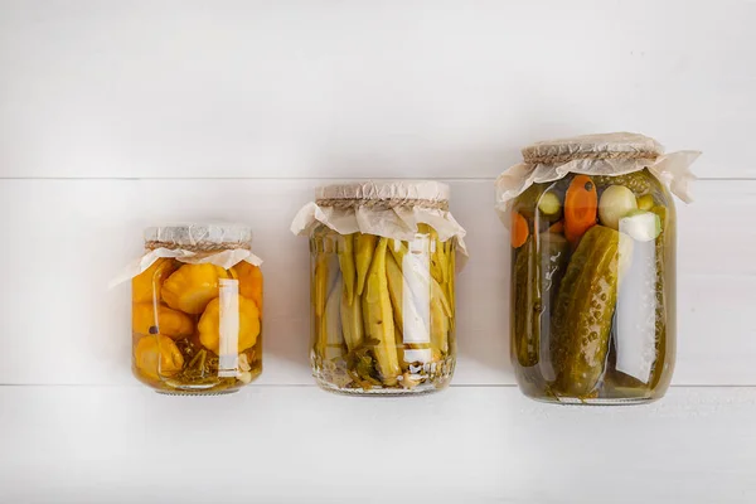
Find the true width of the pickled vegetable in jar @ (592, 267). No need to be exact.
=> Approximately 4 in
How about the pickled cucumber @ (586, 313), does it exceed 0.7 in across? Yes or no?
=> Yes
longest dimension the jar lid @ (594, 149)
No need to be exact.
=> Approximately 3 in
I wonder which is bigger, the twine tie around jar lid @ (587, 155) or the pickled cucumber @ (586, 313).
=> The pickled cucumber
